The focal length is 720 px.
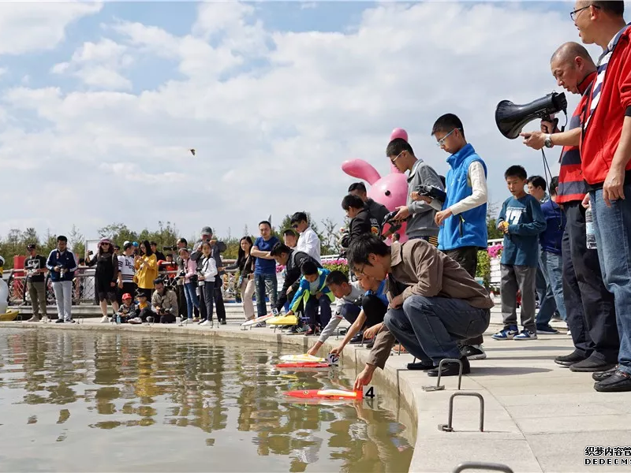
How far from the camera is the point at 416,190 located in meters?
6.22

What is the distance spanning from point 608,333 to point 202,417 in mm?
2664

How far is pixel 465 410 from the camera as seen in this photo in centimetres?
355

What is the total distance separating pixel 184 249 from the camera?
14.4 meters

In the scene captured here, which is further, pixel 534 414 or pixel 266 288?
pixel 266 288

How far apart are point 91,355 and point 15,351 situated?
151 cm

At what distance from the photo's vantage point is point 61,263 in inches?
623

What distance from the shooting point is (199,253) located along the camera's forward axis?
45.3 feet

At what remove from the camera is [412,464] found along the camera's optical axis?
2.57 m

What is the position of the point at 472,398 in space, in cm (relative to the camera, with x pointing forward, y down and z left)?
(391, 88, -85)

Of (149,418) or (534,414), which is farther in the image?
(149,418)

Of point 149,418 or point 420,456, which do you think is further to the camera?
point 149,418

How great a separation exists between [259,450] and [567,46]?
3.43 metres

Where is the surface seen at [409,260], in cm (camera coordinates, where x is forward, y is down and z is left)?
(486, 16, -64)

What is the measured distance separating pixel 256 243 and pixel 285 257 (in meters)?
1.67

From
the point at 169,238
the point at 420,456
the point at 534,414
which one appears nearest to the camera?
the point at 420,456

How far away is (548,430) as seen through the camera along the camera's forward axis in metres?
3.03

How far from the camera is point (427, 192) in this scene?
20.1 ft

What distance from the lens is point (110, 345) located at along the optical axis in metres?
10.7

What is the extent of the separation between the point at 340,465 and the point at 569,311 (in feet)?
8.95

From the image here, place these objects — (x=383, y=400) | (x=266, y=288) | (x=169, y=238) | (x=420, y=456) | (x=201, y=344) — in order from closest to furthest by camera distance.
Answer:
(x=420, y=456)
(x=383, y=400)
(x=201, y=344)
(x=266, y=288)
(x=169, y=238)

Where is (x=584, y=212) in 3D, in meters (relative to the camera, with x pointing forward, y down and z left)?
(4.82, -0.16, -1.81)

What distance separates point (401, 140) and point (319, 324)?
12.4 ft
